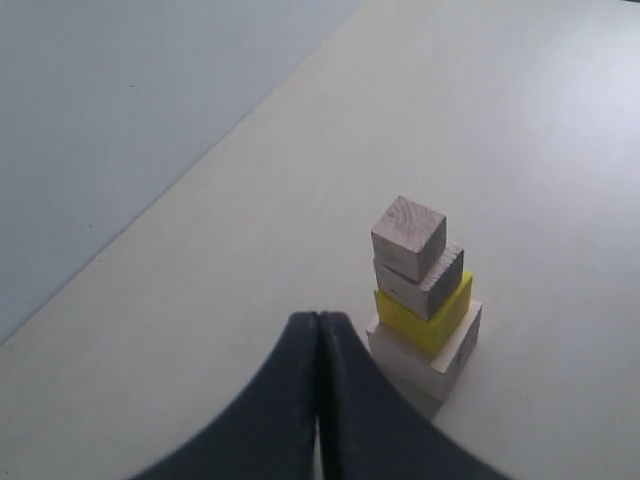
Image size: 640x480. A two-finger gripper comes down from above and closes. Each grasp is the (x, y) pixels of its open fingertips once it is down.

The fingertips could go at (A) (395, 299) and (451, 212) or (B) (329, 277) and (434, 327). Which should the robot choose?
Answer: A

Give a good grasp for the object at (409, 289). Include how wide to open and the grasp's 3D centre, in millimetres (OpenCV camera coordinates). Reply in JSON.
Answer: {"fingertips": [[359, 253], [463, 243]], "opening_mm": 78, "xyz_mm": [70, 24, 374]}

